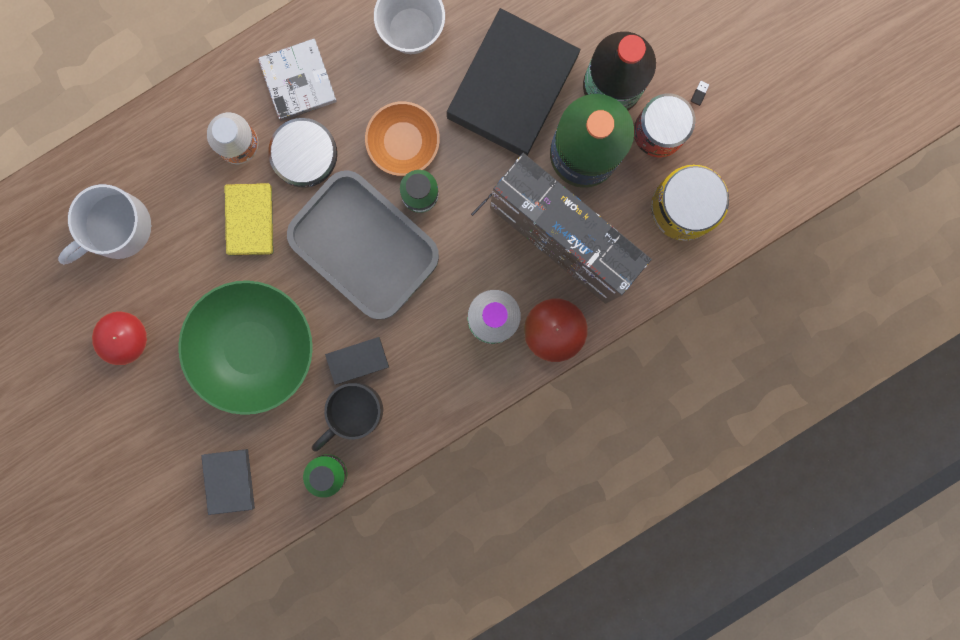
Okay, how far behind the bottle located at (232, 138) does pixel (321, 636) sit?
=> 0.87 m.
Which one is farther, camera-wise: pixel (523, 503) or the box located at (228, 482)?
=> Pixel (523, 503), by depth.
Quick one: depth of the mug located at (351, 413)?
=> About 2.63 m.
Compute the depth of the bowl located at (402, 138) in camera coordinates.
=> Looks like 2.64 m.
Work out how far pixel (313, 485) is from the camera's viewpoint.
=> It's roughly 2.52 m from the lens.
